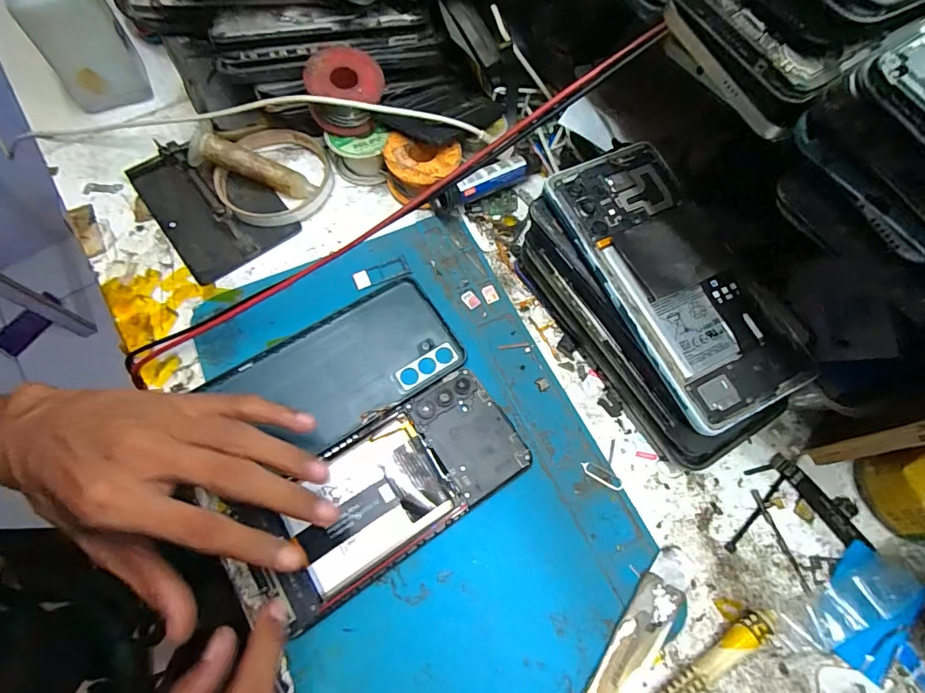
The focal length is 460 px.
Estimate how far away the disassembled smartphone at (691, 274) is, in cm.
24.1
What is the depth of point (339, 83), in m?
0.314
